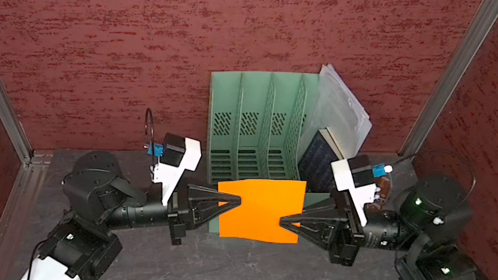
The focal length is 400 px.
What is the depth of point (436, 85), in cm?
107.6
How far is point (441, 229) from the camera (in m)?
0.48
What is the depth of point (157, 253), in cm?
101.3
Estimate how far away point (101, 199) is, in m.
0.49
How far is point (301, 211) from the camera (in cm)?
56.6
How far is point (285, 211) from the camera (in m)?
0.57
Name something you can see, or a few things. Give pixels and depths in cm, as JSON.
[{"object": "white paper sheets", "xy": [333, 107], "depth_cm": 100.8}]
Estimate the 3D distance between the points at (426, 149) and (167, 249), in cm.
81.9
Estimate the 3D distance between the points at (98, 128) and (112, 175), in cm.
75.8
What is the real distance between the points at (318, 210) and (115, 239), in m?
0.28
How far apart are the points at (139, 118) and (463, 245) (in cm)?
93.3
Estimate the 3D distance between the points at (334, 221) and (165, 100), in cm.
71.1
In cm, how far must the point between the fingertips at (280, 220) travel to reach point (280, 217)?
0.3
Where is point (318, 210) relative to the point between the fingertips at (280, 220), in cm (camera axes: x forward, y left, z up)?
-1.6, -5.0, 1.5
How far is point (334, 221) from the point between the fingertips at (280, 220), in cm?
7.5
